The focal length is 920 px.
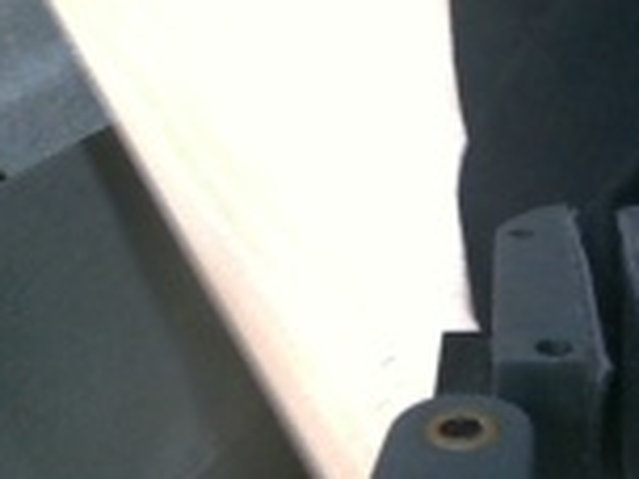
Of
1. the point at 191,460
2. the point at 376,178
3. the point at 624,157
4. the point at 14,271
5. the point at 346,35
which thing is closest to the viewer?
the point at 624,157

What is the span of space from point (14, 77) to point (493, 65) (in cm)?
157.4

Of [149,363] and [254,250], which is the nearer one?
[254,250]

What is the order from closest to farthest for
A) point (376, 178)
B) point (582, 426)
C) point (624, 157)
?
point (582, 426), point (624, 157), point (376, 178)

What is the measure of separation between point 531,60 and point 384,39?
44 mm

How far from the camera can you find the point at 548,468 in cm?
7.7

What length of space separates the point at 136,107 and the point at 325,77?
5.1cm

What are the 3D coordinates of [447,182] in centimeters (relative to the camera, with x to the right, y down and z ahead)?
(2.4, -1.1, 17.2)

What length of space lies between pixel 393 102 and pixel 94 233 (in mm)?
184

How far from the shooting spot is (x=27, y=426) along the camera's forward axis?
31.3 centimetres

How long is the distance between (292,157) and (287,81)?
2.5 centimetres

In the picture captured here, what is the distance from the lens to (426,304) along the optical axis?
15.7 centimetres

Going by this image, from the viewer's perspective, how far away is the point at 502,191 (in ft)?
0.519

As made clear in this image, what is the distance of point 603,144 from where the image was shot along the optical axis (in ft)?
0.496

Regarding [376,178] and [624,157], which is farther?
[376,178]

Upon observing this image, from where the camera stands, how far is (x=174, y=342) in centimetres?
31.3

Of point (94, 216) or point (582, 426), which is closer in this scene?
point (582, 426)

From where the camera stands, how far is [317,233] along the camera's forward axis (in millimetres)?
179

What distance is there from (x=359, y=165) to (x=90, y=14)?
0.122m

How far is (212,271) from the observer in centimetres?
18.5

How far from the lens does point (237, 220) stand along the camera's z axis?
7.54 inches

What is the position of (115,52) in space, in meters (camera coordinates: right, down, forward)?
(-0.051, -0.049, 0.254)

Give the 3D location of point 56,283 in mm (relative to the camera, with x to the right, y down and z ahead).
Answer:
(-88, 15, 341)
